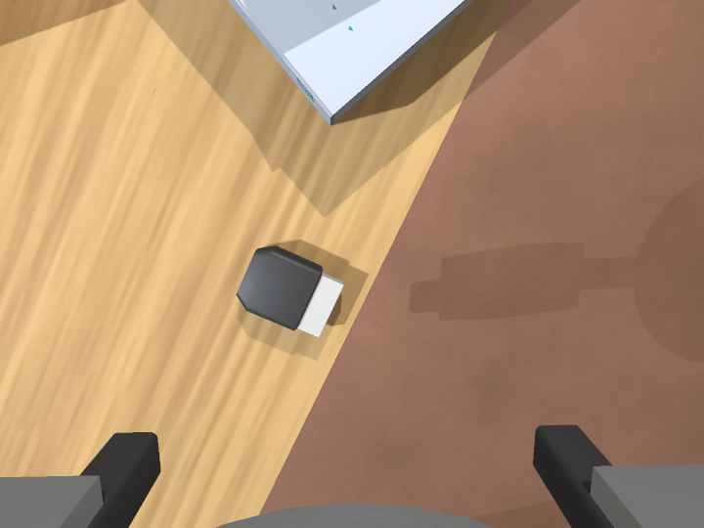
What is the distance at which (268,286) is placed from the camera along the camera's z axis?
0.19 m

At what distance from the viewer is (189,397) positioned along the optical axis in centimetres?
20.8

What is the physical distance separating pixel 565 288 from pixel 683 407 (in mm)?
81

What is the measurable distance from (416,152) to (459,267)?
0.165ft

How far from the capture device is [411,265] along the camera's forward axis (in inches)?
7.96

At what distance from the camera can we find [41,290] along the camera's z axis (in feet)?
0.65

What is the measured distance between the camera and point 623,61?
7.51 inches

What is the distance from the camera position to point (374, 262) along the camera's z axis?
201 millimetres

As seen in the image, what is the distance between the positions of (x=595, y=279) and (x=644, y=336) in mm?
35

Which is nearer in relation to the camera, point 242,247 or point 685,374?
point 242,247

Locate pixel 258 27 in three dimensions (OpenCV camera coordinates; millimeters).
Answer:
(-29, -74, 153)

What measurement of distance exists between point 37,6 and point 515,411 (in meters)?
0.25

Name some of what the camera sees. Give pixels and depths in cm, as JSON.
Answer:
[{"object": "plug", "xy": [288, 290], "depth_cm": 18.8}]

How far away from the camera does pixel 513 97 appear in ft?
0.63

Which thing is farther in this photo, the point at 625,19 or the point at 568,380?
the point at 568,380

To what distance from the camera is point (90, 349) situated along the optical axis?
20.2cm

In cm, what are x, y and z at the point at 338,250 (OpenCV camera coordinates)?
(-0.5, -0.5, 19.9)

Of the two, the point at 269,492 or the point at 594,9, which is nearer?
the point at 594,9
